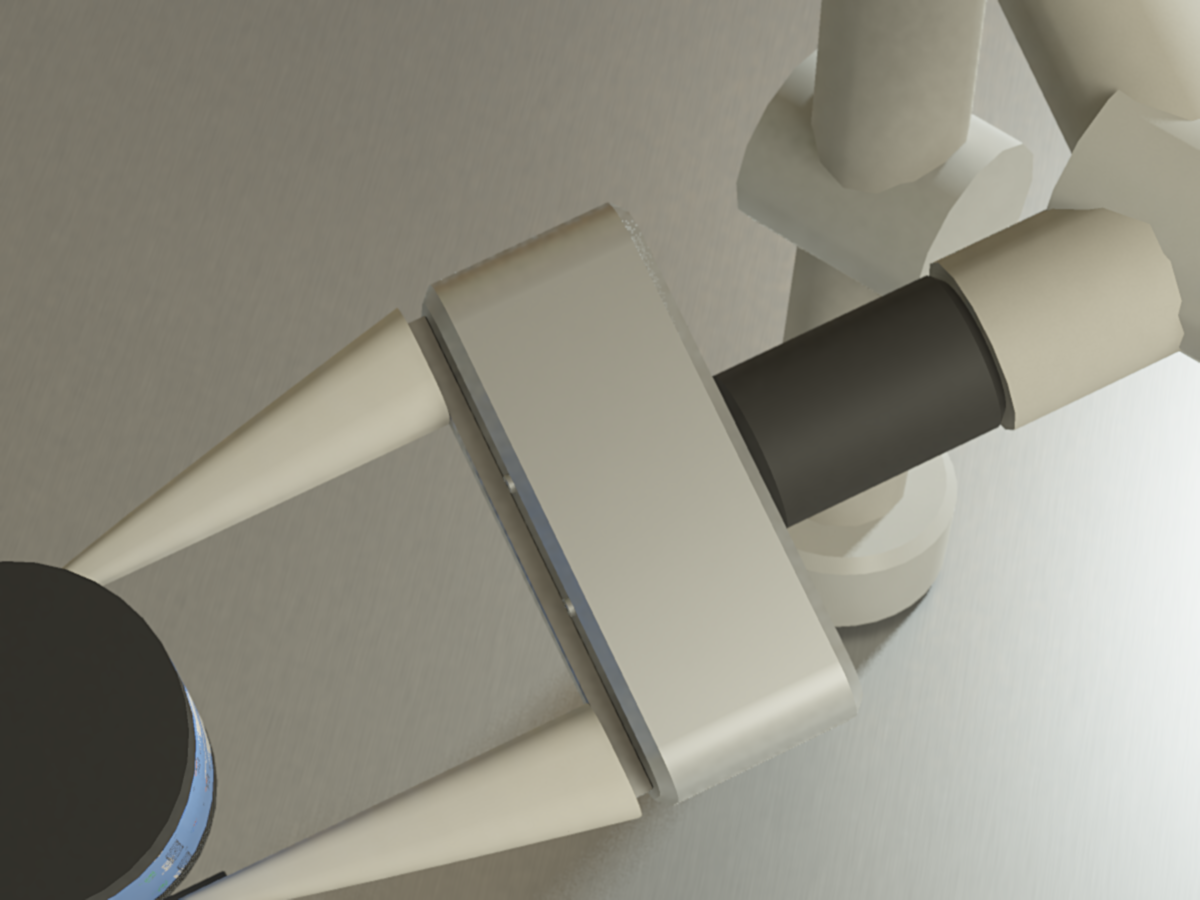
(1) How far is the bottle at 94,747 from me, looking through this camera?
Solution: approx. 88 cm
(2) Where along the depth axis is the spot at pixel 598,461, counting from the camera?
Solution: approx. 103 cm
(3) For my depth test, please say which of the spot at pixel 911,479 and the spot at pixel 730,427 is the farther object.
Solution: the spot at pixel 911,479
